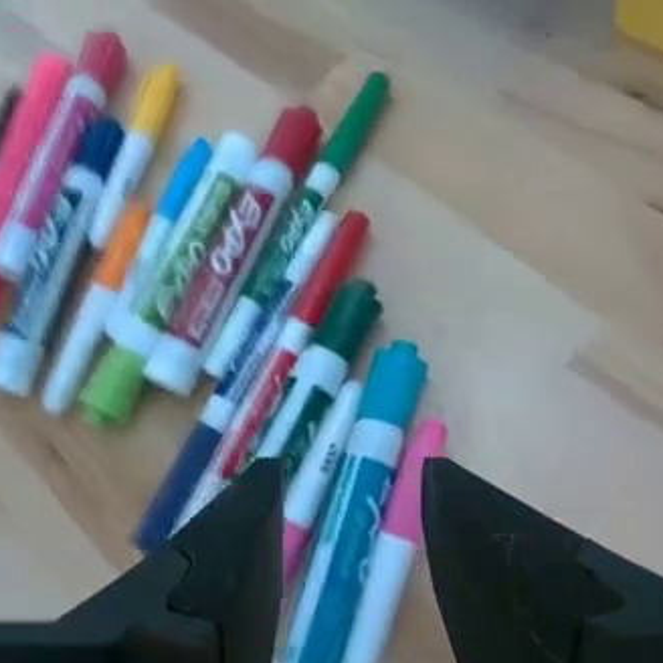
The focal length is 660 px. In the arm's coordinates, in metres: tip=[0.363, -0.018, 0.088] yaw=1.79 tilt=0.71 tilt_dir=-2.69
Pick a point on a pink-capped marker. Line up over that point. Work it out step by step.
Pink-capped marker: at (397, 544)
Spot straight below the gripper: (386, 529)
Error right in the image ≈ 0.003 m
Error up in the image ≈ -0.004 m
Image right, in the arm's axes = (cos(yaw), sin(yaw)) = (cos(1.79), sin(1.79)) = (-0.217, 0.976)
Image up, in the arm's axes = (-sin(yaw), cos(yaw)) = (-0.976, -0.217)
Move = error right × image right + error up × image up = 0.003 × (-0.217, 0.976) + (-0.004) × (-0.976, -0.217) = (0.003, 0.004) m
New position = tip + move = (0.363, -0.018) + (0.003, 0.004) = (0.366, -0.014) m
Distance to move = √(0.003² + 0.004²) = 0.005 m
Lined up before moving (within 0.02 m)? 0.005 < 0.02, so yes
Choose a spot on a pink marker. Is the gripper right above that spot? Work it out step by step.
Pink marker: at (100, 63)
Spot straight below the gripper: (386, 529)
Error right in the image ≈ -0.116 m
Error up in the image ≈ 0.199 m
Image right, in the arm's axes = (cos(yaw), sin(yaw)) = (cos(1.79), sin(1.79)) = (-0.217, 0.976)
Image up, in the arm's axes = (-sin(yaw), cos(yaw)) = (-0.976, -0.217)
Move = error right × image right + error up × image up = -0.116 × (-0.217, 0.976) + 0.199 × (-0.976, -0.217) = (-0.169, -0.156) m
New position = tip + move = (0.363, -0.018) + (-0.169, -0.156) = (0.194, -0.174) m
Distance to move = √((-0.169)² + (-0.156)²) = 0.230 m
Lined up (within 0.02 m)? 0.230 ≥ 0.02, so no
